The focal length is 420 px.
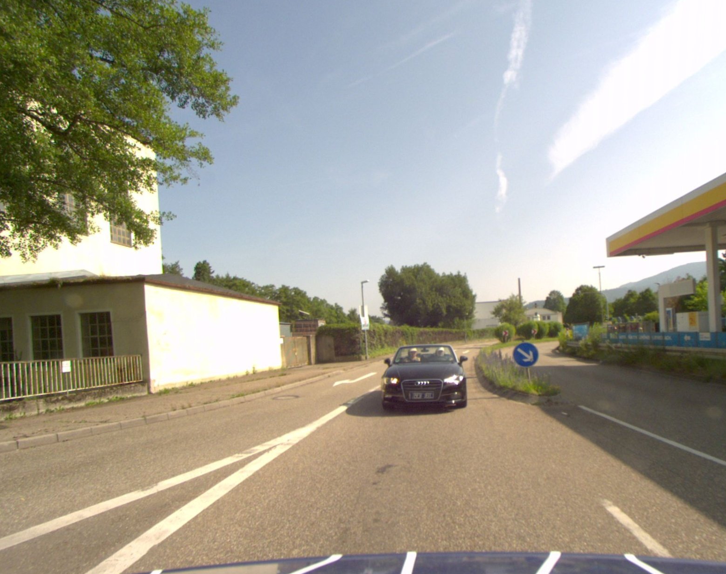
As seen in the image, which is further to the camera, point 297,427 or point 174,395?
point 174,395

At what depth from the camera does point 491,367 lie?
12.9 metres

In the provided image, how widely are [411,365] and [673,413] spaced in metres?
5.66

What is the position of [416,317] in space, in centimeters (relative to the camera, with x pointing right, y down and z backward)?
(868, 483, -6513)

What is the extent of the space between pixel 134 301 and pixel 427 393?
941cm

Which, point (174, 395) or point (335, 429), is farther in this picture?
point (174, 395)

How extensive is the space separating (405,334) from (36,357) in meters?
31.4

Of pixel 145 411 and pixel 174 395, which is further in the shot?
pixel 174 395

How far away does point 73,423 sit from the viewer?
906 cm

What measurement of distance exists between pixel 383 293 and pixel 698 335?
196ft

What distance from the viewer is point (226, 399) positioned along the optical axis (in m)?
11.9

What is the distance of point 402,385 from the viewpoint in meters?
8.62

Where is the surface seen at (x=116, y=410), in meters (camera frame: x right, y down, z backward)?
(-5.79, 3.00, -10.62)

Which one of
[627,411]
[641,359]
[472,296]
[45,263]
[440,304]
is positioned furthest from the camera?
[472,296]

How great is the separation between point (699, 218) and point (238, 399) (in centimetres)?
1418

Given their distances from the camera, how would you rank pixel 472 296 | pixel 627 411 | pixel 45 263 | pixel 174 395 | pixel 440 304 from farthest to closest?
1. pixel 472 296
2. pixel 440 304
3. pixel 45 263
4. pixel 174 395
5. pixel 627 411

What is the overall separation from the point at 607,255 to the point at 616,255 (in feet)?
1.33

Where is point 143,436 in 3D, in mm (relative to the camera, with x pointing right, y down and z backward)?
(-4015, 2804, -8150)

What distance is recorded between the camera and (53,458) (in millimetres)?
6790

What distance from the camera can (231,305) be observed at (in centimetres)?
1809

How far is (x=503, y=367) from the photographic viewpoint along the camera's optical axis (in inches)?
476

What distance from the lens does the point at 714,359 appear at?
35.0ft

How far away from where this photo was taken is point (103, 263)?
2063cm
